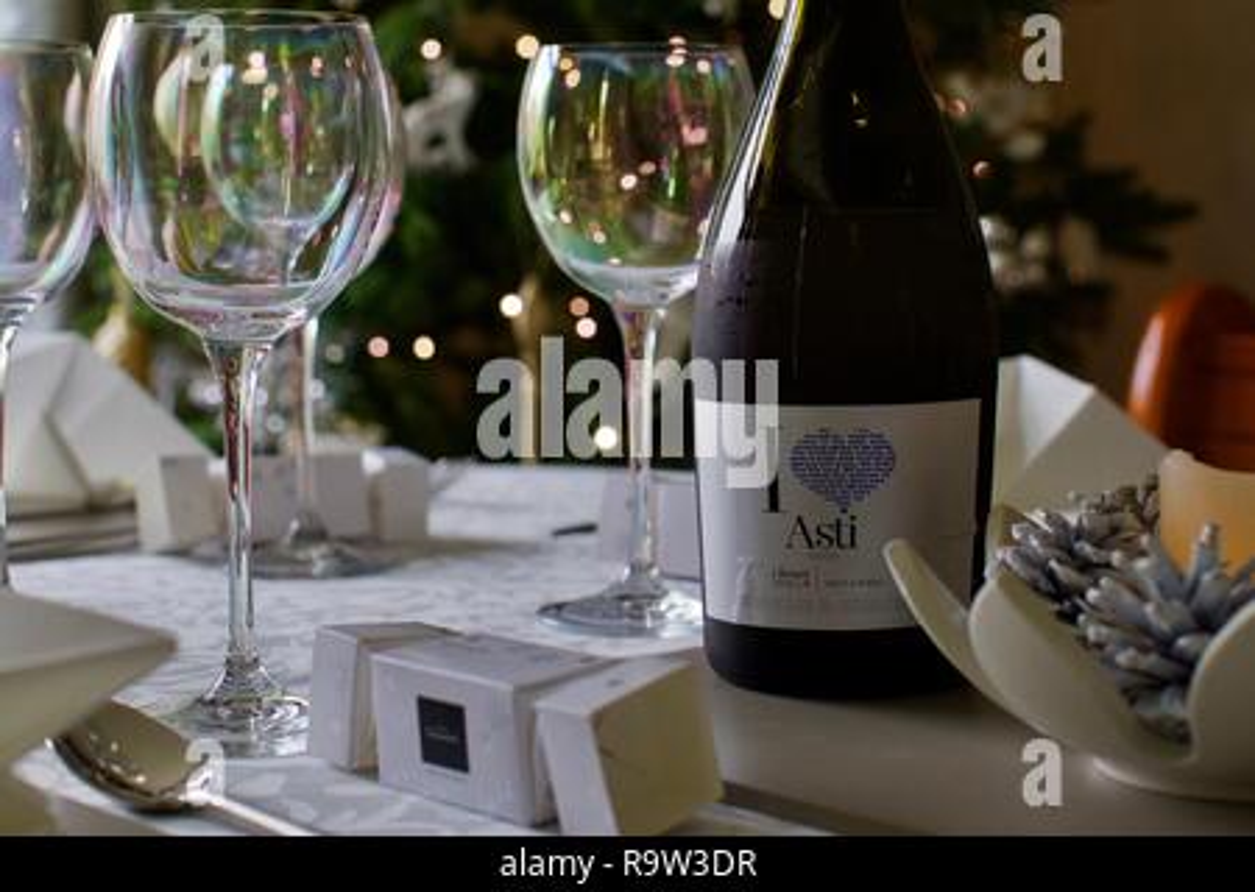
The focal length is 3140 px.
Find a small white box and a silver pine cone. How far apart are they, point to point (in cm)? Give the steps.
Small white box: at (469, 720), depth ≈ 76.1 cm
Silver pine cone: at (1083, 542), depth ≈ 79.3 cm
Difference in the image plane ≈ 15.9 cm
Depth difference = 79.3 − 76.1 = 3.2 cm
Total distance = √(difference in the image plane² + depth difference²) = √(15.9² + 3.2²) = 16.2 cm
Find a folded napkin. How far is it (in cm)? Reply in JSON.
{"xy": [79, 427], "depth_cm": 126.3}
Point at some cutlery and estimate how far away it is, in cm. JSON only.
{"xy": [154, 770], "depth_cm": 78.4}
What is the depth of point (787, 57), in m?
0.93
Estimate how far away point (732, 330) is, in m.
0.90
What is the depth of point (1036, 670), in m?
0.74
